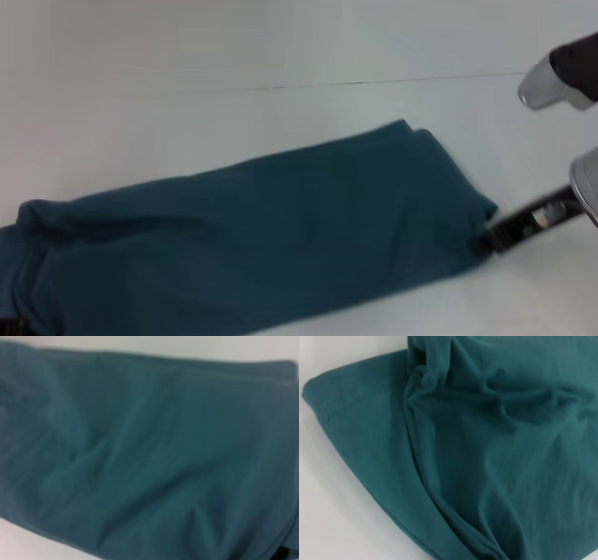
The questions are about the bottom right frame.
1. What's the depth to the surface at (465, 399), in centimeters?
23.6 cm
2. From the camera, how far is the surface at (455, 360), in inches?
9.1 in
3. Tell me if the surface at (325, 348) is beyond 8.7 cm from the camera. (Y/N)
Y
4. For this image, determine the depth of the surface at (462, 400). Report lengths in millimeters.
236 mm
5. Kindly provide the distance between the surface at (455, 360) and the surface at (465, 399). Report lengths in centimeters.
3.2 cm
